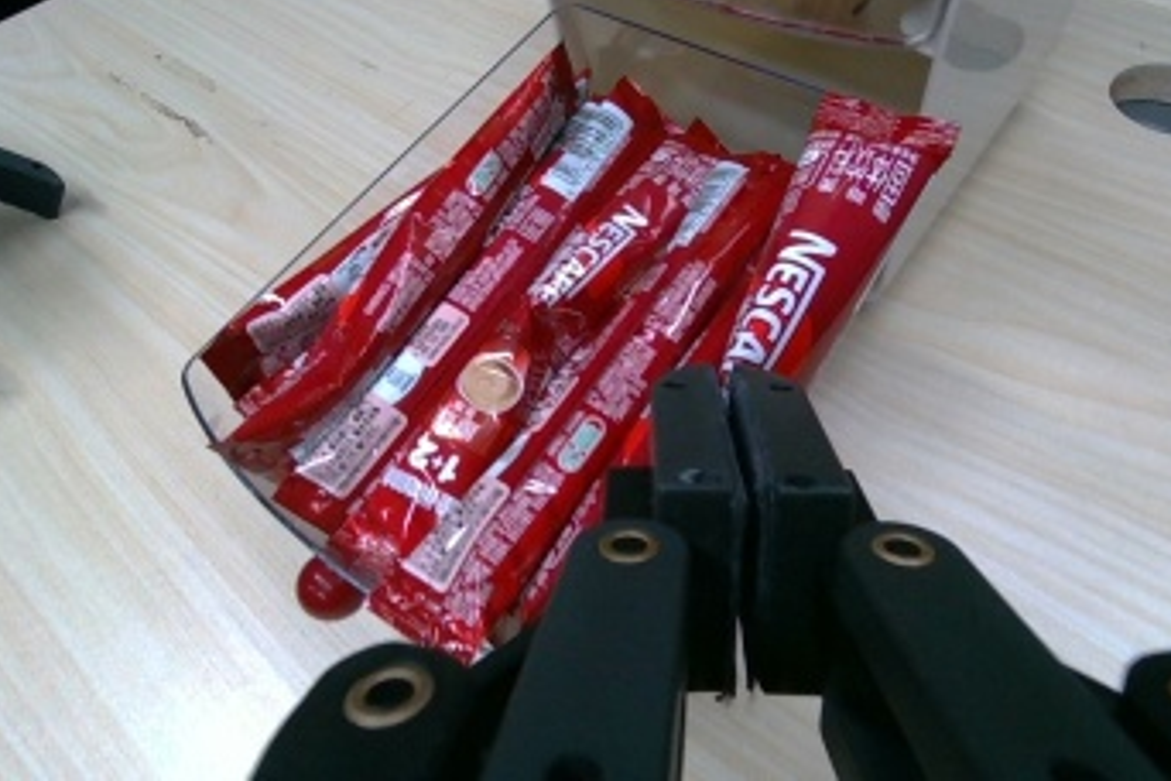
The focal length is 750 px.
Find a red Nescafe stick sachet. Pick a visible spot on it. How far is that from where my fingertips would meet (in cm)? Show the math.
Where the fingertips would meet: pixel (704, 413), depth ~ 11.2 cm
Red Nescafe stick sachet: pixel (436, 241), depth ~ 19.8 cm
Ahead = object depth - fingertip depth = 19.8 - 11.2 = 8.6 cm
Right of the fingertips ~ -6.5 cm
Down from the fingertips ~ -4.1 cm
Straight-line distance = sqrt(ahead**2 + right**2 + down**2) = sqrt(8.6**2 + (-6.5)**2 + (-4.1)**2) = 11.5 cm
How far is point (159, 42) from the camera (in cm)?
40.6
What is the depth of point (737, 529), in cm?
7.7
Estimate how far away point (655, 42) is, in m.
0.23
